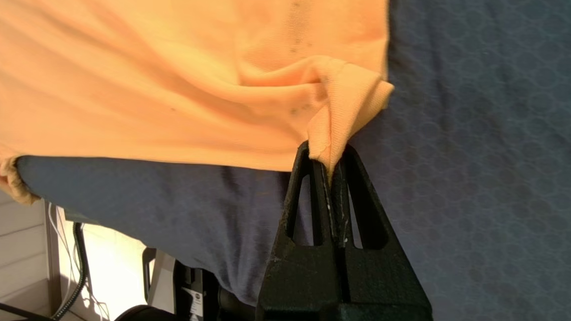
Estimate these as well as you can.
distance camera to the spot at pixel (x=289, y=22) (centimetres): 15.0
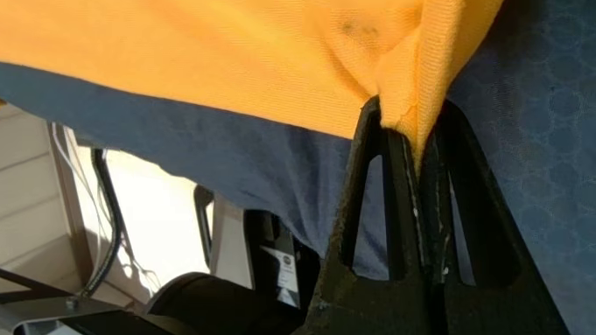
distance camera to the spot at pixel (x=585, y=17) (centimetres): 11.2
